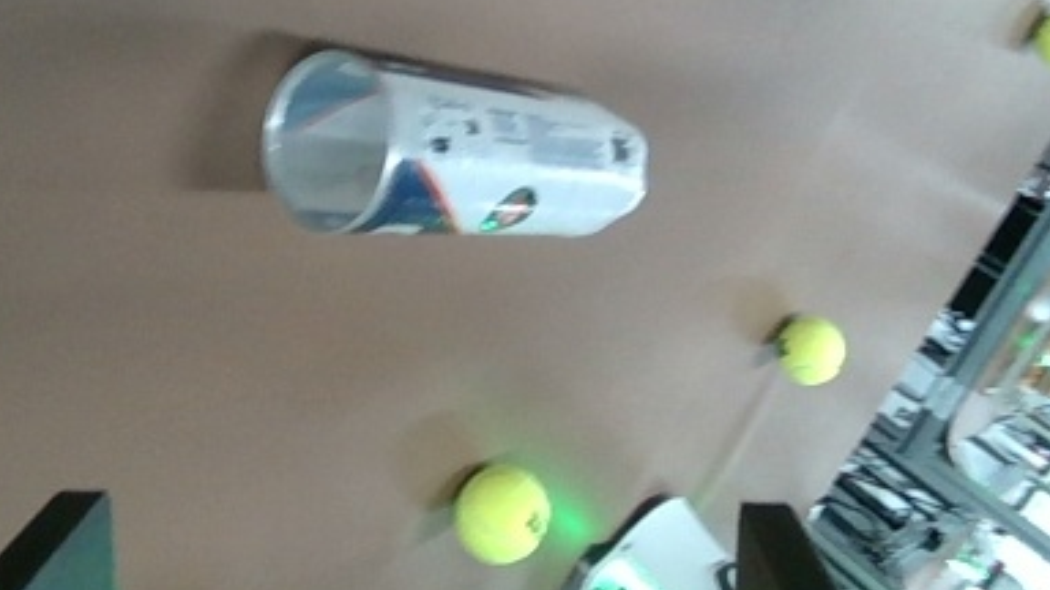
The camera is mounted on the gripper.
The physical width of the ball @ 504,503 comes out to 6.6 centimetres.
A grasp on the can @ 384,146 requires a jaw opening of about 7.1 centimetres.
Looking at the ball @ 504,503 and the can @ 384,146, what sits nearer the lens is the can.
